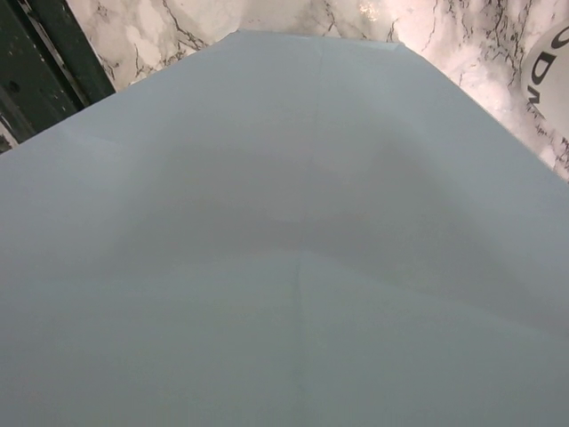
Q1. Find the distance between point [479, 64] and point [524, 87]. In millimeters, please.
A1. 35 mm

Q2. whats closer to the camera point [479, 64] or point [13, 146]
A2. Point [479, 64]

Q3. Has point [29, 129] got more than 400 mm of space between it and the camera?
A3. No

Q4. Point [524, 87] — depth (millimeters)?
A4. 236 mm

